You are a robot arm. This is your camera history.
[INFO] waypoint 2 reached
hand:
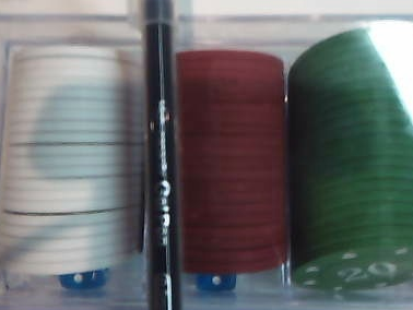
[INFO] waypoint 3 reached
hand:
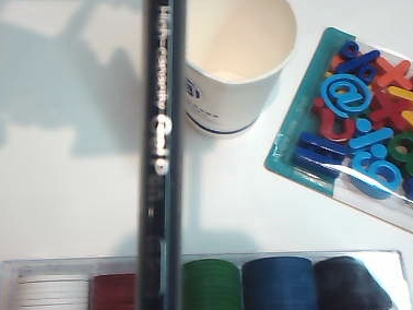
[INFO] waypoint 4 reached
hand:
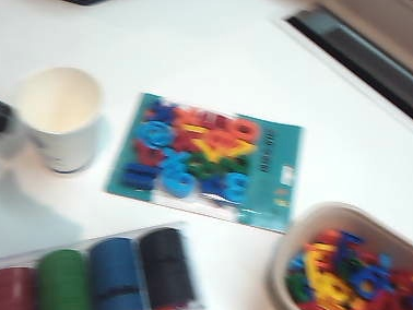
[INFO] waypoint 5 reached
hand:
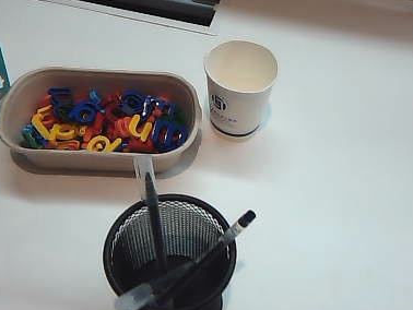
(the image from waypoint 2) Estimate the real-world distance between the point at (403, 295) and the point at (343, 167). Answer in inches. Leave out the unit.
2.1
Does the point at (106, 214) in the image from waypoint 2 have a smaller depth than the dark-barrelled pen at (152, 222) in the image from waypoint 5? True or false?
True
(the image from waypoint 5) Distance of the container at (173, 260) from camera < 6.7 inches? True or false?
False
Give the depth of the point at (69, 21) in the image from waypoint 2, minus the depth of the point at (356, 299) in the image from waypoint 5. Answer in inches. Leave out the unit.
-9.9
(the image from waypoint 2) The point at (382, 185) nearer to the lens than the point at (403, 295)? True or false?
True
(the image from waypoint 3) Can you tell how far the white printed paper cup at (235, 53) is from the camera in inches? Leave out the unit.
13.0
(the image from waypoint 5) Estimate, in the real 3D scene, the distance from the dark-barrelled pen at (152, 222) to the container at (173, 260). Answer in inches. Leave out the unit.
2.4
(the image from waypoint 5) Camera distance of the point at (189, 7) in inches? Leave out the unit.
26.2
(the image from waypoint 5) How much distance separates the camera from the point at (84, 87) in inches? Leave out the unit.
20.5
